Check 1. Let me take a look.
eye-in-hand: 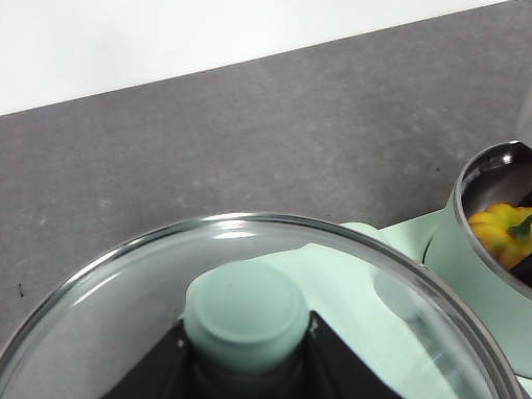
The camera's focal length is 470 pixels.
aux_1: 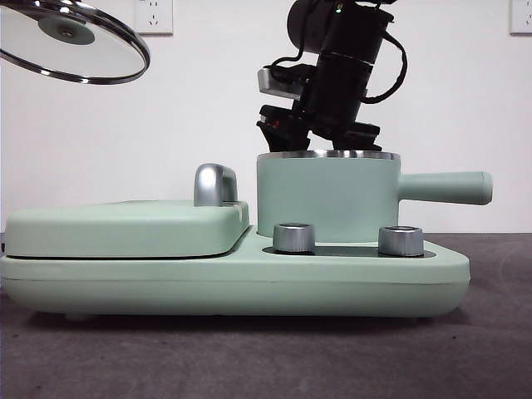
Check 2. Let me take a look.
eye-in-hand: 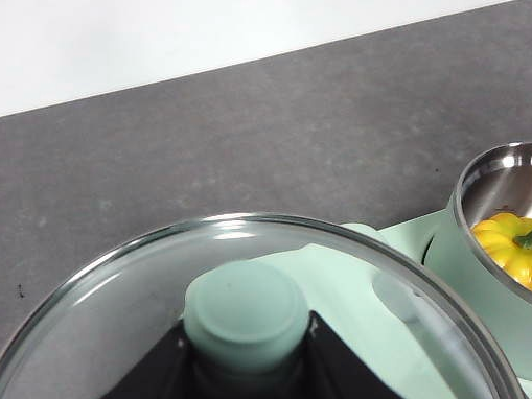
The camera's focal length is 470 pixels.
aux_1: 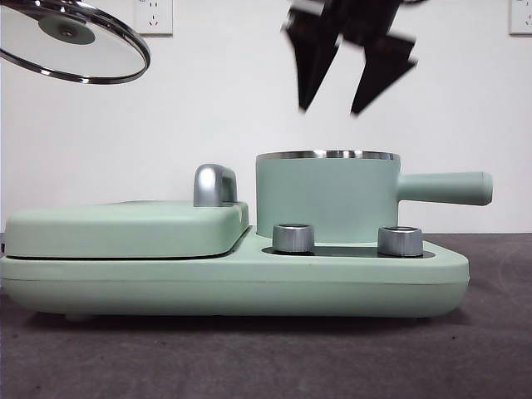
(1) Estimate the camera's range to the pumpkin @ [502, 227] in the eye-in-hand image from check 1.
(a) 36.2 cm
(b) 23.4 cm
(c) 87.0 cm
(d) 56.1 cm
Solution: (a)
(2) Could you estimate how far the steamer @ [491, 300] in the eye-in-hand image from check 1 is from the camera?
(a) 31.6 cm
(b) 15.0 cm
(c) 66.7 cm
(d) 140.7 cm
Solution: (a)
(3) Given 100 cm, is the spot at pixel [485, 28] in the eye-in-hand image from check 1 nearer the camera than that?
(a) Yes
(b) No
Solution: (a)
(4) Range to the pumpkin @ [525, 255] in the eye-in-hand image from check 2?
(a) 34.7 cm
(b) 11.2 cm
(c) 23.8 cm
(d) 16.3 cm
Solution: (a)
